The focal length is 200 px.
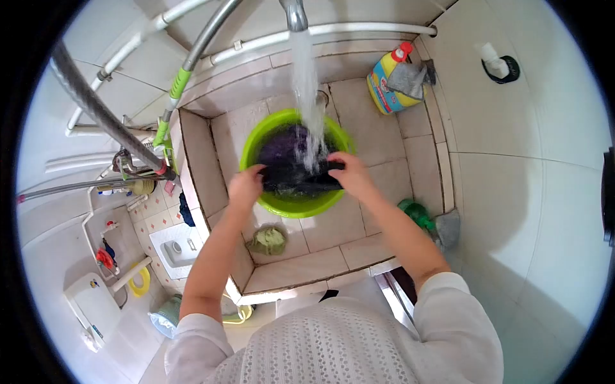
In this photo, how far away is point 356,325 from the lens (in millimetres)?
249

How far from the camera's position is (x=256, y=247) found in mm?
599

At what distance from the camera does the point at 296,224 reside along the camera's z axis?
0.611 m

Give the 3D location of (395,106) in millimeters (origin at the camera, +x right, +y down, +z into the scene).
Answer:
(212, -248, 468)

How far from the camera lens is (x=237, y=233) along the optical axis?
364 millimetres

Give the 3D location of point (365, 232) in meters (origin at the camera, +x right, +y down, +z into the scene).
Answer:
(0.160, 0.116, 0.641)

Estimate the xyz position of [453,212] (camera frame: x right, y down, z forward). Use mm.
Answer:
(378, 43, 453)

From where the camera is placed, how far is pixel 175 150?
0.383 metres

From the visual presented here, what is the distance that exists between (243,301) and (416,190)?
0.633 m

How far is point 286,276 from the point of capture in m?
0.523

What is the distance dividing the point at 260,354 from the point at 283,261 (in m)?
0.444

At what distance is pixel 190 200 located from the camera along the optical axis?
0.406 meters

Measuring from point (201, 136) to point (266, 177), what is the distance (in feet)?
0.775

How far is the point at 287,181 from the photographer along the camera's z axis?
46.6cm

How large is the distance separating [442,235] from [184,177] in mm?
694

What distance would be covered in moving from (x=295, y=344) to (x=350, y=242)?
1.481 ft

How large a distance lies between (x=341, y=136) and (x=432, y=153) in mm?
248

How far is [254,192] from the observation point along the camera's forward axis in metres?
0.396
